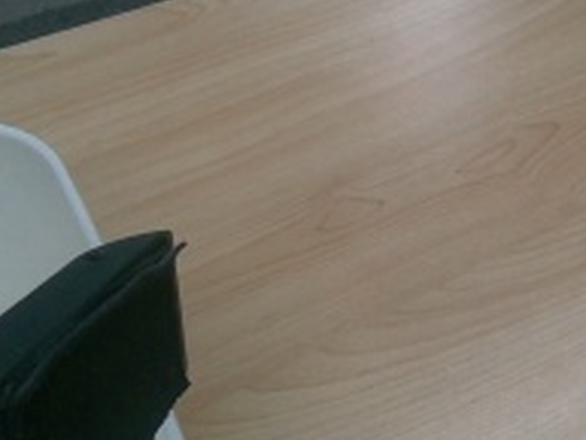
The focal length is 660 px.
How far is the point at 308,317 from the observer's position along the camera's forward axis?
26.0 cm

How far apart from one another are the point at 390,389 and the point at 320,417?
0.088 feet

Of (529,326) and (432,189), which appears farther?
(432,189)

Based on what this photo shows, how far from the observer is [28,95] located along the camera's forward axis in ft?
1.154

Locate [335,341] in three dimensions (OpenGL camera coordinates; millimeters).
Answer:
(17, -46, -253)

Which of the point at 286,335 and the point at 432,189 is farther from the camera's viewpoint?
the point at 432,189

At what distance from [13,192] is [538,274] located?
0.191 metres

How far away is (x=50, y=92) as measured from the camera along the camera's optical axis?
0.352 meters

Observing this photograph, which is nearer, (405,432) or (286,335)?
(405,432)

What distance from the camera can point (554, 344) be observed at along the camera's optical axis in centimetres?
24.0

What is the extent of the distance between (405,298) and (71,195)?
0.134 m

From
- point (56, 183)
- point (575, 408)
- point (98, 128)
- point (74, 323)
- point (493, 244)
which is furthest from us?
point (98, 128)

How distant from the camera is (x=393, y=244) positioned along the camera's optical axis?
27.6 cm

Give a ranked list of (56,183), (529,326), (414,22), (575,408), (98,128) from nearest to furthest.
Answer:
(56,183) < (575,408) < (529,326) < (98,128) < (414,22)

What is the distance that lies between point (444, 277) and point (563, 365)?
0.190 ft

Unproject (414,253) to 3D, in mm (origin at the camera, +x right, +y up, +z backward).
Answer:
(51, -14, -272)

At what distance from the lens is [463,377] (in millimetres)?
237

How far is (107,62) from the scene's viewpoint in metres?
0.362

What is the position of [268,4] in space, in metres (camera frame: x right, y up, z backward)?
(-0.012, 0.122, -0.382)

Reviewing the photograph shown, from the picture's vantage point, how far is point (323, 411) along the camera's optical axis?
23.7cm

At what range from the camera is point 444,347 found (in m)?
0.245
